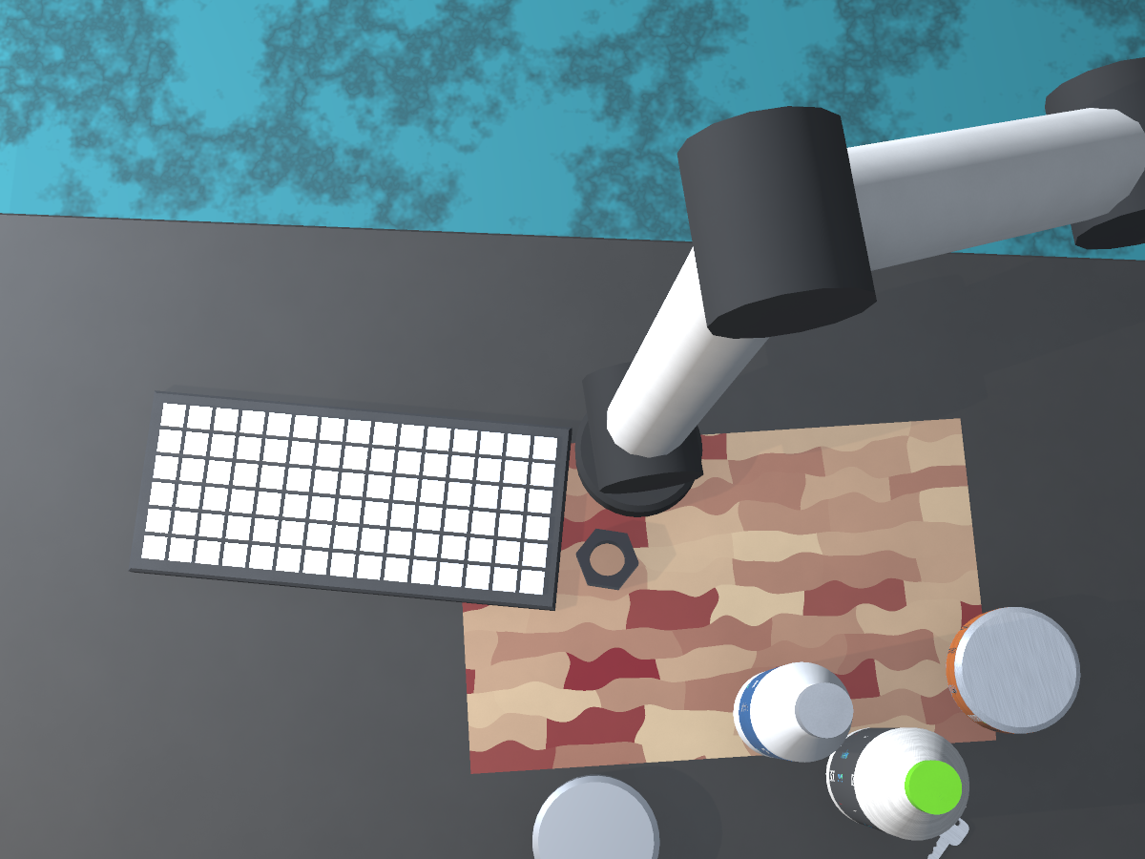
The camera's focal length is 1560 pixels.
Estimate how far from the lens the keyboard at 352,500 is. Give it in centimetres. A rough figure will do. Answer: 110 centimeters
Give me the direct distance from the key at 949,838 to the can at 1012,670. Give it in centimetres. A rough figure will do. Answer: 12 centimeters
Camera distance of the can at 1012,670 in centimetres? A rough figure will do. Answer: 105 centimeters
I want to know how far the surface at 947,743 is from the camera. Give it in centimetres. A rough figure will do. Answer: 94 centimeters
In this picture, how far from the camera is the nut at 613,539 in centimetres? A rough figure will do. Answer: 109 centimeters
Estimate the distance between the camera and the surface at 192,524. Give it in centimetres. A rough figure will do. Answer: 109 centimeters
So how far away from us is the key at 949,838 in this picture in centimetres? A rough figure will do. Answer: 106 centimeters
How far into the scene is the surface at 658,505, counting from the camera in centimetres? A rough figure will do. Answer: 108 centimeters
